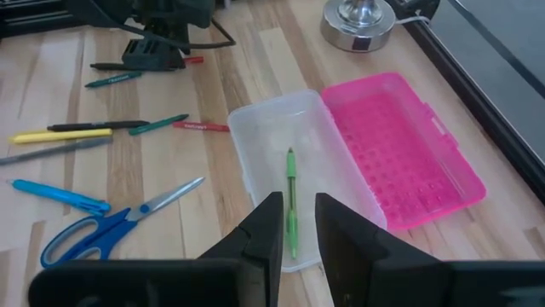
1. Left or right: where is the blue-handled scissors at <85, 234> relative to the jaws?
left
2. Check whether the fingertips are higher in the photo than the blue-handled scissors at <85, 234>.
yes
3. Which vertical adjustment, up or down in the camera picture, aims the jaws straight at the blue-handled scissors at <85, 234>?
down
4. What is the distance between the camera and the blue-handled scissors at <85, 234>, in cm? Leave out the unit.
32.6
